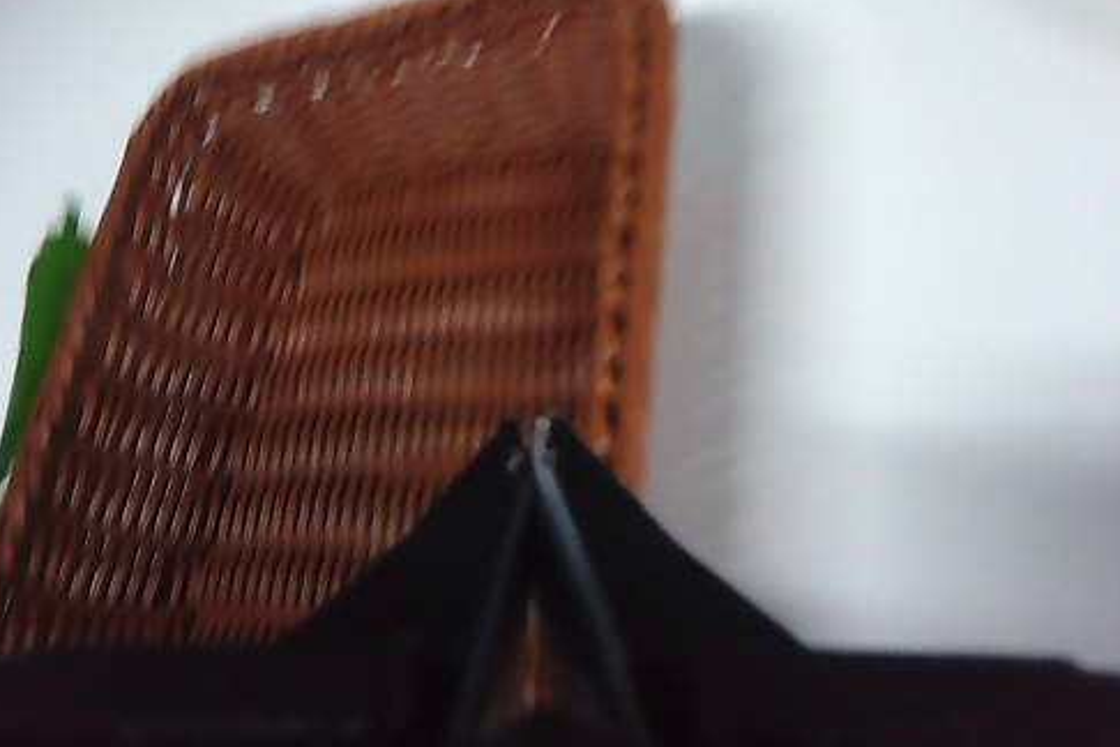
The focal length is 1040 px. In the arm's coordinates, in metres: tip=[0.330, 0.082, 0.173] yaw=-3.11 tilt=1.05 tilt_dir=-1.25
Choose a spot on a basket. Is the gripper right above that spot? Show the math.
Basket: pixel (374, 247)
Going straight down, the gripper lands at: (821, 720)
Gap right in the image ≈ -0.120 m
Gap up in the image ≈ 0.151 m
Image right, in the arm's axes = (cos(yaw), sin(yaw)) = (cos(-3.11), sin(-3.11)) = (-1.000, -0.032)
Image up, in the arm's axes = (-sin(yaw), cos(yaw)) = (0.032, -1.000)
Move = gap right * image right + gap up * image up = -0.120 * (-1.000, -0.032) + 0.151 * (0.032, -1.000) = (0.125, -0.147) m
New position = tip + move = (0.330, 0.082) + (0.125, -0.147) = (0.455, -0.065) m
Length of the move = sqrt(0.125^2 + (-0.147)^2) = 0.193 m
Lined up (within 0.02 m)? 0.193 >= 0.02, so no
